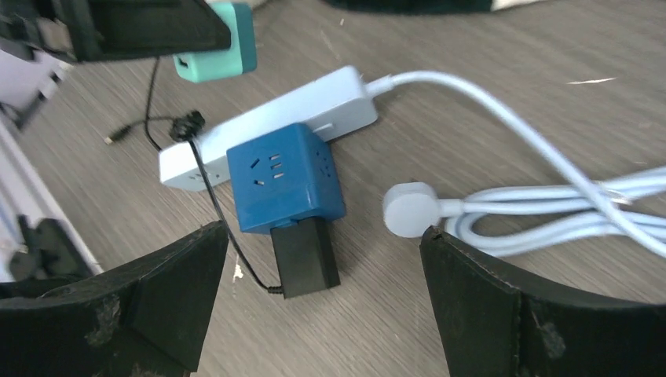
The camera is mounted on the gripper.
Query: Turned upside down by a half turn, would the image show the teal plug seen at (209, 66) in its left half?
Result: No
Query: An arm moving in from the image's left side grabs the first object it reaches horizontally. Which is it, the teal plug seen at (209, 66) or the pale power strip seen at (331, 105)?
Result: The teal plug
